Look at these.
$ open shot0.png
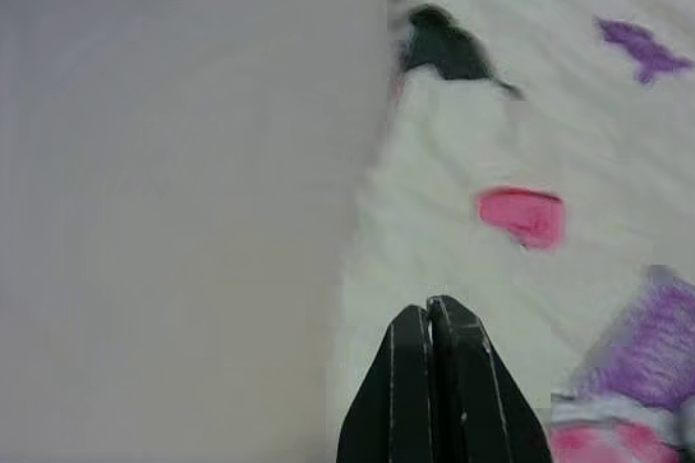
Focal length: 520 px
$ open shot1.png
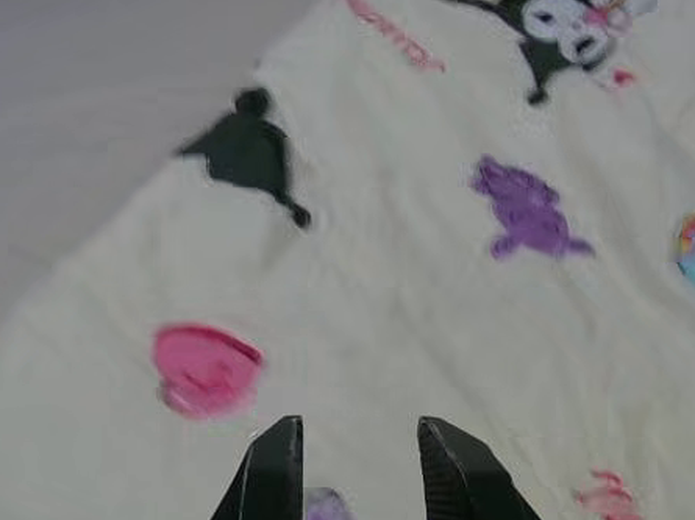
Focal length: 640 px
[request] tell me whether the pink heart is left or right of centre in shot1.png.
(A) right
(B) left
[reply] B
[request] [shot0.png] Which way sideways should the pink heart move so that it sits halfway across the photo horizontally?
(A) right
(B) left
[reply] B
